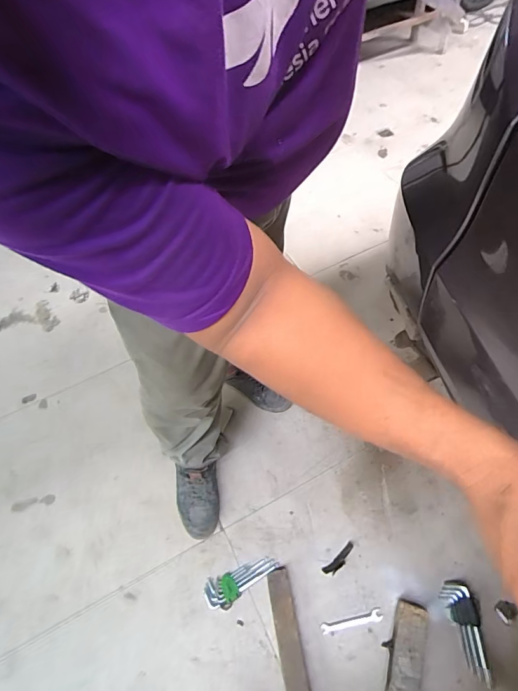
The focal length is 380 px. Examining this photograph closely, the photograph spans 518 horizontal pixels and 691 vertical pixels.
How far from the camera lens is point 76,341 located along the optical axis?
1.266 meters

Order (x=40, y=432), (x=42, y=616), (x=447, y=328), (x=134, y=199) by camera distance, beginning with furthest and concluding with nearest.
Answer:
1. (x=40, y=432)
2. (x=42, y=616)
3. (x=447, y=328)
4. (x=134, y=199)

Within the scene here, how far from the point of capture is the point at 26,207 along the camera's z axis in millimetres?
180

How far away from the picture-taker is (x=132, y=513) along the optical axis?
95.6cm

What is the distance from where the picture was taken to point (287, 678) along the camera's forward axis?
2.430 feet

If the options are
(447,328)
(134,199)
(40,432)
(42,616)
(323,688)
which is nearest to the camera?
(134,199)

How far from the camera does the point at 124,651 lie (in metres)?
0.790

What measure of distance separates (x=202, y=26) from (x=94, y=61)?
0.185 feet

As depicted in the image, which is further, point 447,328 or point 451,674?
point 451,674

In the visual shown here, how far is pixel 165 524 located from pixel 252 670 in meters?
0.355

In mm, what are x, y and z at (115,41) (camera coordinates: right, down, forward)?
(-61, -130, 161)

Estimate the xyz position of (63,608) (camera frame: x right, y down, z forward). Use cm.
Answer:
(-42.6, 57.4, 82.4)

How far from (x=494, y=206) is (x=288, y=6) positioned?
231 mm

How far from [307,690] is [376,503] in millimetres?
388

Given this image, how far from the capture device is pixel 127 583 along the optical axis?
2.810 feet

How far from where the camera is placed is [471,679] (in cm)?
73.4

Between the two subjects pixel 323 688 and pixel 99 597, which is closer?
pixel 323 688

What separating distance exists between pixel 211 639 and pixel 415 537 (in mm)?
501

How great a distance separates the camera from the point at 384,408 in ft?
0.851

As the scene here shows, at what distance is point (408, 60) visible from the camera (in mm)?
2034

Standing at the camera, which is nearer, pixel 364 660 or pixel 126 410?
pixel 364 660

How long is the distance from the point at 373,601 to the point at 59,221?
0.938m

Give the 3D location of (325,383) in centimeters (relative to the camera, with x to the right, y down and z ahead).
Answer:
(4.9, 2.8, 27.5)
